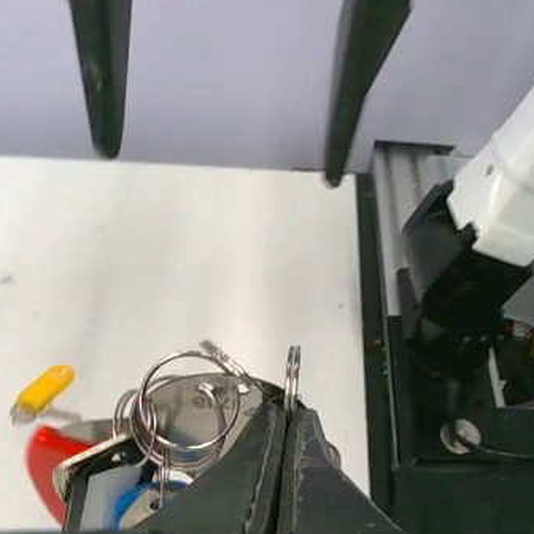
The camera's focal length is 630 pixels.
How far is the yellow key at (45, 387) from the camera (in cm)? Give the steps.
Actual size ≈ 5.7 cm
Opposite edges: (13, 420), (67, 366)
Size in the image = sqrt((67 - 13)^2 + (420 - 366)^2) = 76 px
Distance = focal length * actual size / size in the image = 630 * 5.7 / 76 = 47.2 cm
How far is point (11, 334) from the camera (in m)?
0.515
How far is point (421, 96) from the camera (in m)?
0.664
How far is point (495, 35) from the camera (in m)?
0.614
